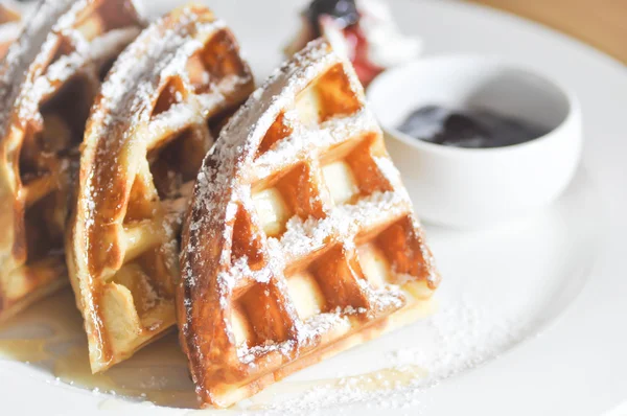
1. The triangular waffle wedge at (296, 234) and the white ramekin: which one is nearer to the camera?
Should be the triangular waffle wedge.
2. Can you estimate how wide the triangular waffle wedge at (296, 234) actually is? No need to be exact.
I'd say 3 inches.
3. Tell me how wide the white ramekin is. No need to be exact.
Around 3 inches, I'd say.
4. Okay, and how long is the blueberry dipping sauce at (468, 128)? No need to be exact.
I make the blueberry dipping sauce at (468, 128) about 2 inches.
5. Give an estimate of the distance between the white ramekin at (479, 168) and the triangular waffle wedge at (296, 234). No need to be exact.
Looks like 3 inches.
